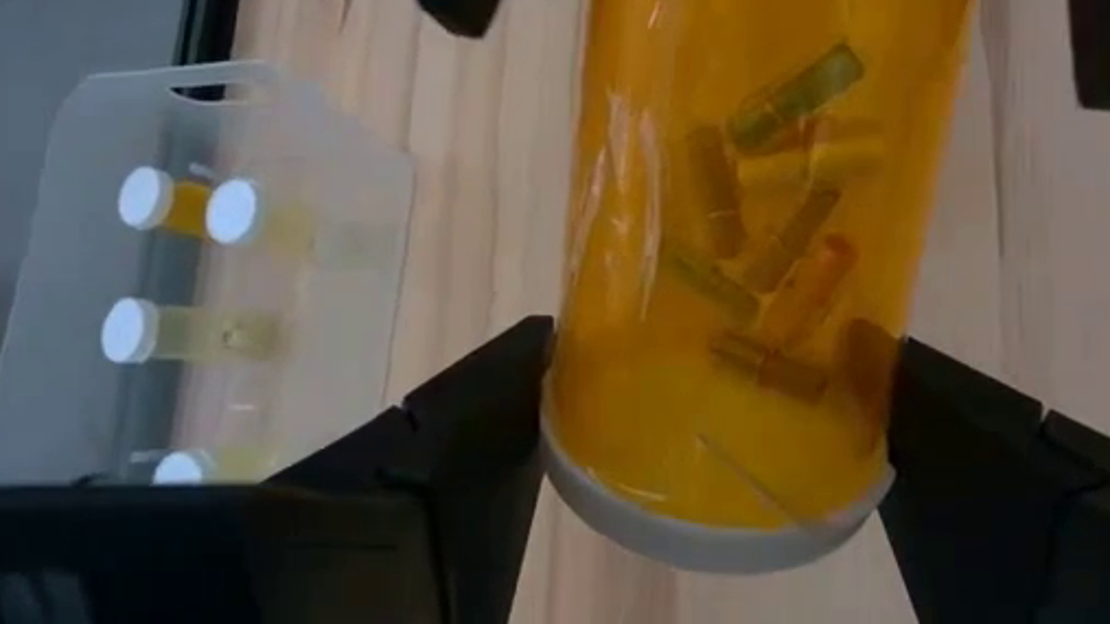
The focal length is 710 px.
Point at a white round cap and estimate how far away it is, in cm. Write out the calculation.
Location: (237, 204)
Endpoints: (235, 180), (235, 244)
Span in pixels = 244 - 180 = 64 px
Real span ≈ 2.6 cm
Depth = focal length × real span / span in pixels = 710 × 2.6 / 64 = 28.8 cm
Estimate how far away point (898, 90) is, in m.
0.07
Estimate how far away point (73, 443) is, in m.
0.30
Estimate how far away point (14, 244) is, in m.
1.70
